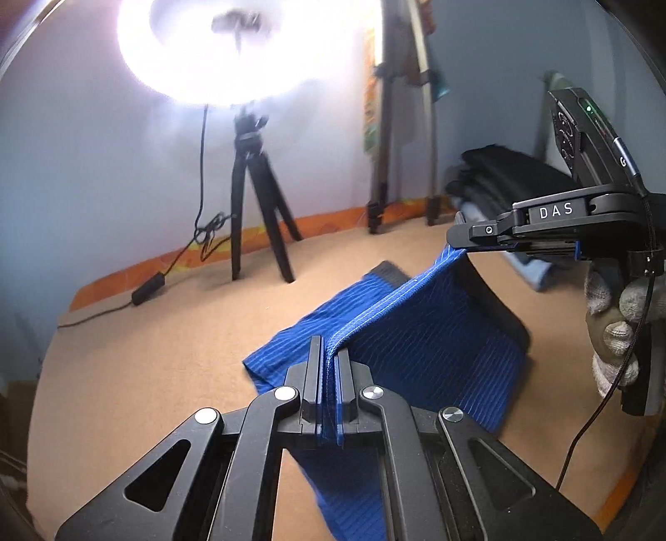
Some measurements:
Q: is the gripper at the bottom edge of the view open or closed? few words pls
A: Closed, nearly shut on blue cloth
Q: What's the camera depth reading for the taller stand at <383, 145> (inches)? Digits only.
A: 12.6
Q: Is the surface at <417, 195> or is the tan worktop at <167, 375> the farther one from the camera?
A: surface at <417, 195>
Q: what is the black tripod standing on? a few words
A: On the tan surface
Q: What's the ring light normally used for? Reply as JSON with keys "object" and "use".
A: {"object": "ring light", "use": "giving even lighting for photos or video"}
